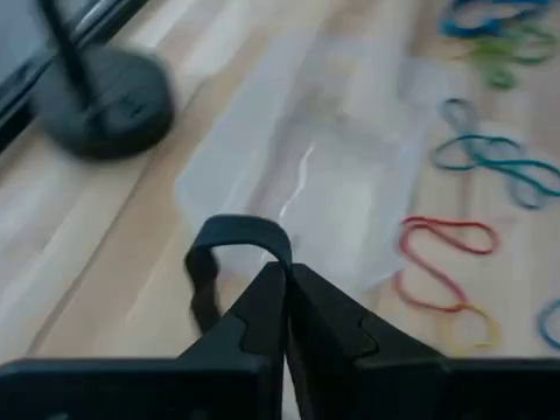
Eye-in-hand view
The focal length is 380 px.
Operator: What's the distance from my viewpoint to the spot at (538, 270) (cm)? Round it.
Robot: about 30 centimetres
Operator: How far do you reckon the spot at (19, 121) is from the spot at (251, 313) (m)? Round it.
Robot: about 0.36 metres
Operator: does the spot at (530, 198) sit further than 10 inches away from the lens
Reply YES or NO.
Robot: YES
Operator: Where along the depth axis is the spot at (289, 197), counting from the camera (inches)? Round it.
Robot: about 13 inches
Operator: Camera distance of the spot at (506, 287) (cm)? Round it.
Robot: about 29 centimetres
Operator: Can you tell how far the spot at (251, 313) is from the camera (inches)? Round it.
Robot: about 3 inches
